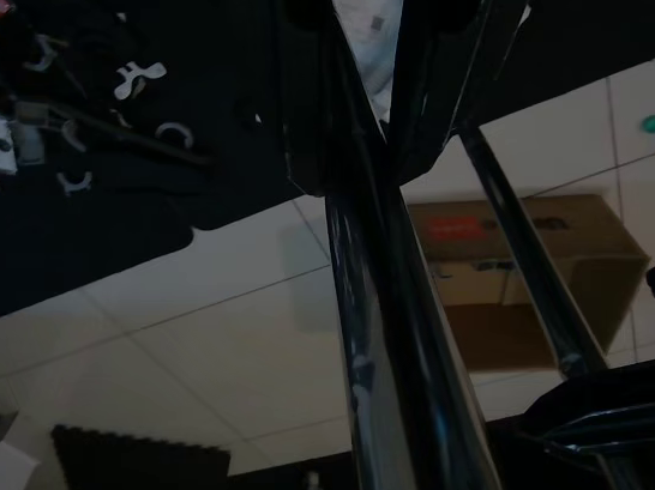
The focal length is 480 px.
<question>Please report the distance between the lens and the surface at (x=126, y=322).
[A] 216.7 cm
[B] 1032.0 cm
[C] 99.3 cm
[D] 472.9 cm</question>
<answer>C</answer>
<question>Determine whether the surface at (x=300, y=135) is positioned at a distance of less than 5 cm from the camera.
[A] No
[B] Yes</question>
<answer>A</answer>
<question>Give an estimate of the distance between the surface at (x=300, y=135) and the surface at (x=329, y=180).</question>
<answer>1.3 cm</answer>
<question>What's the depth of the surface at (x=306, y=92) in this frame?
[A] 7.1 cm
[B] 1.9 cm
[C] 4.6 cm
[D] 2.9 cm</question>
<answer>A</answer>
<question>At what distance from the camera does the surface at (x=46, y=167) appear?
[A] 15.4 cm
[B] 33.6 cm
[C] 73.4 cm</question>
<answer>C</answer>
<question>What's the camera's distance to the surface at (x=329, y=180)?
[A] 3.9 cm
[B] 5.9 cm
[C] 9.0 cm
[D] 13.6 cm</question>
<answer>C</answer>
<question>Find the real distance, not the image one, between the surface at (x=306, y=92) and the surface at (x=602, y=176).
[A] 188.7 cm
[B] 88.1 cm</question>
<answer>B</answer>
